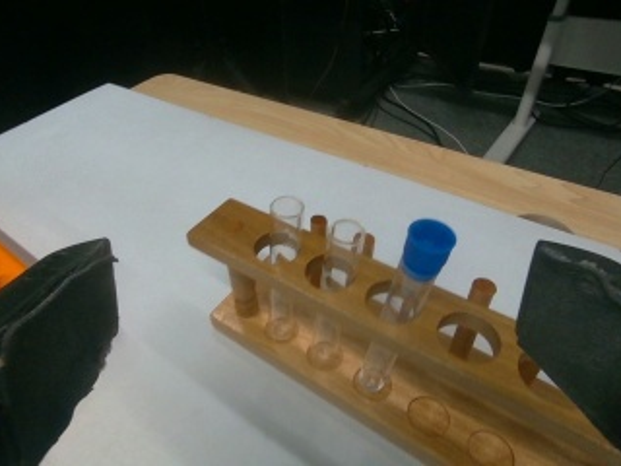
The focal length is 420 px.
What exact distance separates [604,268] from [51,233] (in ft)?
1.236

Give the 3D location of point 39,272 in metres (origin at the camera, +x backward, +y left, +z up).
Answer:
(-0.069, 0.047, -0.007)

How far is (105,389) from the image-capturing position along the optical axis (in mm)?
238

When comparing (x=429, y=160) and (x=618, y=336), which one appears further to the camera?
(x=429, y=160)

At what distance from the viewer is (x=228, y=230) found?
0.211 metres

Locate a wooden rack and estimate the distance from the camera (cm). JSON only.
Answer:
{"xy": [404, 340], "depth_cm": 16.4}

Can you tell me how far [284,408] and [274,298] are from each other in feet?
0.206

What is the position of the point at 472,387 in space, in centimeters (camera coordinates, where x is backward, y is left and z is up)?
(-15.5, -5.7, -5.5)

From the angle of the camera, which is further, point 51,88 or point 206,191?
point 51,88

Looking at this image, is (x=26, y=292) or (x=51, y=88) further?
(x=51, y=88)

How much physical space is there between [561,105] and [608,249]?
1698 millimetres

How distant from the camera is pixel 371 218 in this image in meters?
0.345

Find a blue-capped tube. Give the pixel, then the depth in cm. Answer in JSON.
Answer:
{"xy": [416, 282], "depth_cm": 15.7}

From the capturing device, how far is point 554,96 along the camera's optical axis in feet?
5.930

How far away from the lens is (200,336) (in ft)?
0.869

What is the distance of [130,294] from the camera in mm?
291

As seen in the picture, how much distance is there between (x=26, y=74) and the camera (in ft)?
3.356

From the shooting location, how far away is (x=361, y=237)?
0.172 metres

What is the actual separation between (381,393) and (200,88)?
0.502 m
